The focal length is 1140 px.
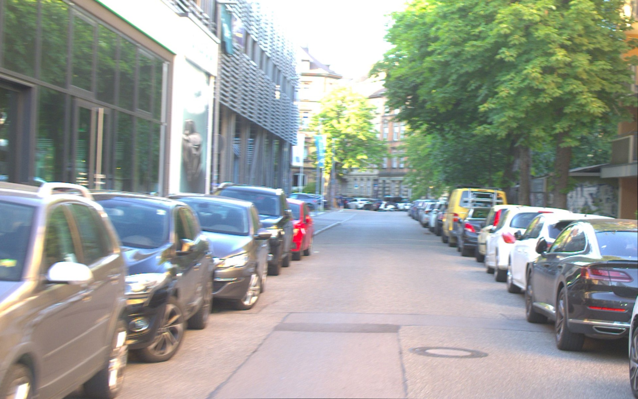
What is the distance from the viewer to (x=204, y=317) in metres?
12.7

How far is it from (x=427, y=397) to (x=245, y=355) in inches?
104

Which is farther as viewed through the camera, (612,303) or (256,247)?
(256,247)

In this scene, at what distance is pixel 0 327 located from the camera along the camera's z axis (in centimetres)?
564

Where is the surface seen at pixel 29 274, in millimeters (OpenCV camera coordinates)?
(-1881, 510, 7441)

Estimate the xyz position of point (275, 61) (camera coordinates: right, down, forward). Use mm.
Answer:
(-1783, -5767, 49413)

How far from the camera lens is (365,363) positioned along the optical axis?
10.7m

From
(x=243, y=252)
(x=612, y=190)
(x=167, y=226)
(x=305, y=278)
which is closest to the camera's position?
(x=167, y=226)

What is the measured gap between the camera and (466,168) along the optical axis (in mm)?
62263

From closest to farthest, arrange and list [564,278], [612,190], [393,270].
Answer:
[564,278] → [393,270] → [612,190]

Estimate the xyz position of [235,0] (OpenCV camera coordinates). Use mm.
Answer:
(-2647, -6273, 36952)

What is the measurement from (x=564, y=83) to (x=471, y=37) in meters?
3.21

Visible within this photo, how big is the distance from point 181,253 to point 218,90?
23214mm

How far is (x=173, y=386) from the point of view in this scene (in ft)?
30.4

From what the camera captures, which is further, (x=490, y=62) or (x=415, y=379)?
(x=490, y=62)

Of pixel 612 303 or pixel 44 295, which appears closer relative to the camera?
pixel 44 295

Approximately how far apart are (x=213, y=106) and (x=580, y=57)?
1055 cm

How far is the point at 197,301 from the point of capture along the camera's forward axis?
38.0 ft

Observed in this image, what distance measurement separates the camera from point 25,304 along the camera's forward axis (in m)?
6.04

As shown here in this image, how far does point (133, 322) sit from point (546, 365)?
4.41 m

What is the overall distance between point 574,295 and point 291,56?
4570 centimetres

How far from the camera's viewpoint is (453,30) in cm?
3544

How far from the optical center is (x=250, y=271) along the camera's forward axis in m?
15.0
